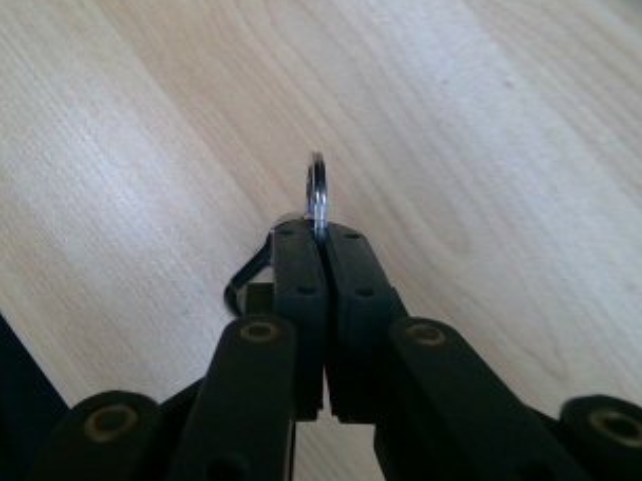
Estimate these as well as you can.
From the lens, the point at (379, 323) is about 8.1 cm away.
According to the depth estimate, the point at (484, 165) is 14.6 cm from the camera.
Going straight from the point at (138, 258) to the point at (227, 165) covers 4.2 cm.
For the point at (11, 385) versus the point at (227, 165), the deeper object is the point at (11, 385).
